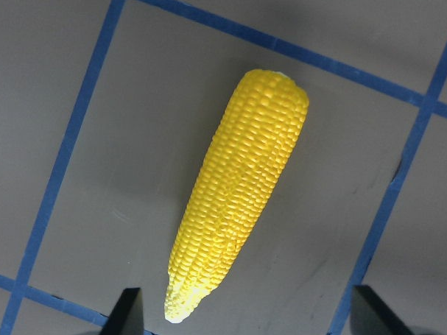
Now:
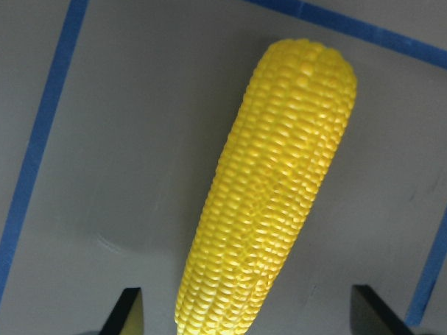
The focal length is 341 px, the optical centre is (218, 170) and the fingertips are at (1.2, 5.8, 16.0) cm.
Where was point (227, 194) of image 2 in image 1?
[209, 179]
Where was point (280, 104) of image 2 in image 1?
[249, 117]
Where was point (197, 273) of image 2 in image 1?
[185, 236]
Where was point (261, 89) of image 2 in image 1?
[237, 105]
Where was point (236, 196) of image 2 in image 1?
[214, 181]
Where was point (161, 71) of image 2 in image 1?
[166, 86]
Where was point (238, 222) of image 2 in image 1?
[215, 200]
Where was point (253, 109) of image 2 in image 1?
[230, 119]
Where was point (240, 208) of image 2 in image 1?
[217, 189]
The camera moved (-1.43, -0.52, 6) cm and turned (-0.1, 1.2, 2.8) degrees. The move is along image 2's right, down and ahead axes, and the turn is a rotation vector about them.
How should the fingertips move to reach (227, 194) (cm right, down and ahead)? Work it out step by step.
In image 1: (209, 179)
Lens distortion: small
Without the rotation = (209, 179) rotated by (0.1, -1.2, -2.8) degrees = (202, 179)
Disparity in x = 202 - 227 = -25 px
Pixels from centre = 202 - 218 = -16 px
Depth = (focal length * move right - pixels from centre * move ahead) / disparity = (341 * (-1.43) - (-16) * 6) / (-25) = (-487.63 - (-96)) / (-25) = -391.63 / (-25) = 15.7 cm
Right of the camera = (x - centre x) * depth / focal length = (227 - 218) * 15.7 / 341 = 0.4 cm
Down from the camera = (y - centre y) * depth / focal length = (194 - 170) * 15.7 / 341 = 1.1 cm
From the fingertips = (right, down, depth) - fingertips = (0.4, 1.1, 15.7) - (1.2, 5.8, 16.0) = (-0.8, -4.7, -0.3) cm
If I closed now, would that point be between the fingertips? no
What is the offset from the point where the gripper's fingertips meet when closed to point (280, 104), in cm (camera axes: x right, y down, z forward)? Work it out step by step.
In image 1: (249, 117)
Lens distortion: small
Without the rotation = (249, 117) rotated by (0.1, -1.2, -2.8) degrees = (239, 115)
Disparity in x = 239 - 280 = -41 px
Pixels from centre = 239 - 218 = 21 px
Depth = (focal length * move right - pixels from centre * move ahead) / disparity = (341 * (-1.43) - 21 * 6) / (-41) = (-487.63 - 126) / (-41) = -613.63 / (-41) = 15.0 cm
Right of the camera = (x - centre x) * depth / focal length = (280 - 218) * 15.0 / 341 = 2.7 cm
Down from the camera = (y - centre y) * depth / focal length = (104 - 170) * 15.0 / 341 = -2.9 cm
From the fingertips = (right, down, depth) - fingertips = (2.7, -2.9, 15.0) - (1.2, 5.8, 16.0) = (1.5, -8.7, -1.0) cm
If I closed now, would that point be between the fingertips? no
